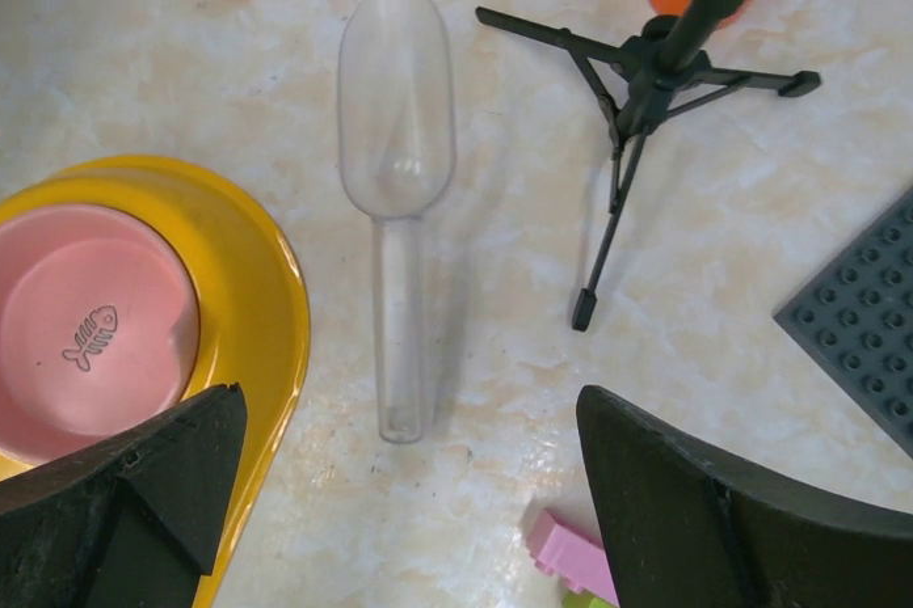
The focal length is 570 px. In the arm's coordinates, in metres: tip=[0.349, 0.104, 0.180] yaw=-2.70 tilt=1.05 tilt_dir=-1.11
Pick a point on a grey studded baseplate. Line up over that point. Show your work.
Grey studded baseplate: at (901, 329)
Going straight down, the gripper lands at: (419, 409)
Gap right in the image: about 0.256 m
Gap up in the image: about 0.041 m
Image right, in the arm's axes = (cos(yaw), sin(yaw)) = (cos(-2.70), sin(-2.70)) = (-0.904, -0.427)
Image up, in the arm's axes = (-sin(yaw), cos(yaw)) = (0.427, -0.904)
Move = gap right * image right + gap up * image up = 0.256 * (-0.904, -0.427) + 0.041 * (0.427, -0.904) = (-0.214, -0.146) m
New position = tip + move = (0.349, 0.104) + (-0.214, -0.146) = (0.135, -0.042) m
Distance to move = sqrt((-0.214)^2 + (-0.146)^2) = 0.259 m
Lined up before moving (within 0.02 m)? 0.259 >= 0.02, so no
